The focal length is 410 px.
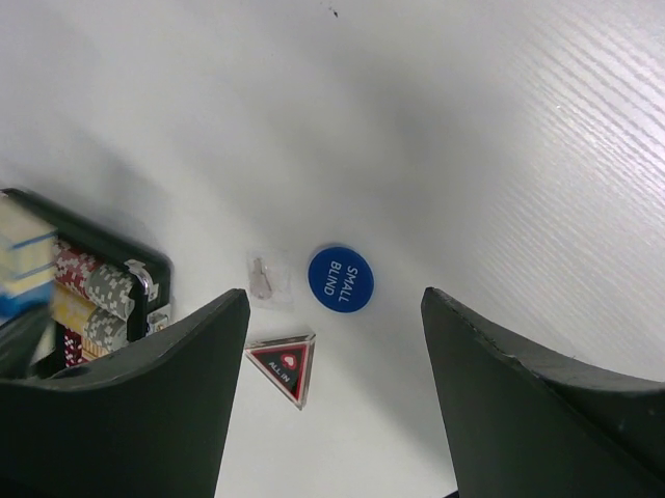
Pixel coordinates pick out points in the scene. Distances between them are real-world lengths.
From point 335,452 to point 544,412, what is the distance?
31.7 cm

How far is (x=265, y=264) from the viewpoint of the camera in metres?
0.31

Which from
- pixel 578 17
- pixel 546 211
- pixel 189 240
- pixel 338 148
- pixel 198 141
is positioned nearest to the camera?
pixel 578 17

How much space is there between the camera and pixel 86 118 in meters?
0.33

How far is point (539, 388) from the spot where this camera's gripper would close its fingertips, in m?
0.09

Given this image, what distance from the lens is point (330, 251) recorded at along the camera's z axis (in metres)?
0.28

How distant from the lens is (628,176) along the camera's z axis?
0.20 metres

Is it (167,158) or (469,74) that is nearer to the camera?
(469,74)

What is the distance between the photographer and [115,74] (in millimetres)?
306

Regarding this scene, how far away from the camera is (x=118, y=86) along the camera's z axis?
30.9 centimetres

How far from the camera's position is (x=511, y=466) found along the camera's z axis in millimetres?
76

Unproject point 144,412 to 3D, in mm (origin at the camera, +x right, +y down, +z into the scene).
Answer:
(-34, 29, 71)

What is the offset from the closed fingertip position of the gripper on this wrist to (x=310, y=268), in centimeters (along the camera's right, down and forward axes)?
(-1.8, -0.5, 14.2)

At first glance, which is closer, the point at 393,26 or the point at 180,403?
the point at 180,403

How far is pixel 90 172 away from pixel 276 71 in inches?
8.07

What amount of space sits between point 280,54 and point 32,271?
18.5 cm

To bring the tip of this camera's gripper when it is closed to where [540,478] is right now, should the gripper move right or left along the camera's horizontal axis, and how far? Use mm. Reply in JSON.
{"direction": "right", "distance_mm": 37}

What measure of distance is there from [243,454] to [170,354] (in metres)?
0.36

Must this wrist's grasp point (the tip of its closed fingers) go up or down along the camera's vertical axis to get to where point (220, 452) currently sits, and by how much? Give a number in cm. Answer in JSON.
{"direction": "down", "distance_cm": 4.2}

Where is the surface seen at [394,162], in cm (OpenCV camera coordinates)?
(3.5, -5.4, 24.6)

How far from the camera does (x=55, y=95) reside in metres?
0.34

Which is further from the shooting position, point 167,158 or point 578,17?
point 167,158

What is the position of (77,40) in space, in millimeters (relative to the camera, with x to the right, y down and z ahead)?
(-201, -163, 310)

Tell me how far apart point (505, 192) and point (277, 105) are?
15.1 cm

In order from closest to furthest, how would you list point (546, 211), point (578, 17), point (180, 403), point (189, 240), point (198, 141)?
1. point (180, 403)
2. point (578, 17)
3. point (546, 211)
4. point (198, 141)
5. point (189, 240)

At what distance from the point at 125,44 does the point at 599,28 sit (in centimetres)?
30.2

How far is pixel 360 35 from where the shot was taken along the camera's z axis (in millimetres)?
231
